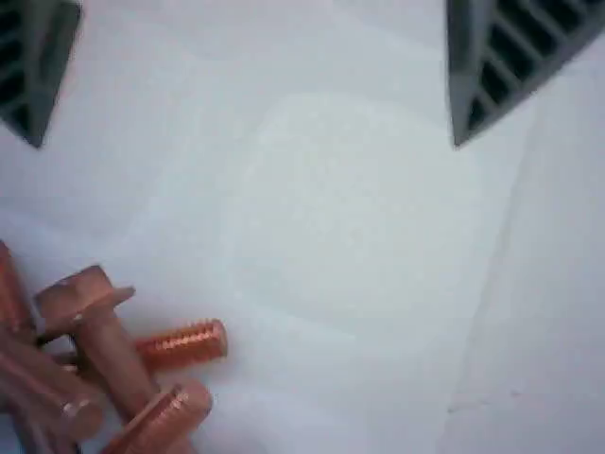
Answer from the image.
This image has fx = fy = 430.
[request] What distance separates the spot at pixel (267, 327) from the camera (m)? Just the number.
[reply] 0.218
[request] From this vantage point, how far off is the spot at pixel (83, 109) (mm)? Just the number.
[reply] 213
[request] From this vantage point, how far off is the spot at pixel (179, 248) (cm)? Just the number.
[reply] 21.7
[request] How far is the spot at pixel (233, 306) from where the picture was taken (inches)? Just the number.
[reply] 8.6
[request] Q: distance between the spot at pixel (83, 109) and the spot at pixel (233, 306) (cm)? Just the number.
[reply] 12.4
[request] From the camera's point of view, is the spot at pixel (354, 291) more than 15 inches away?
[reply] nope
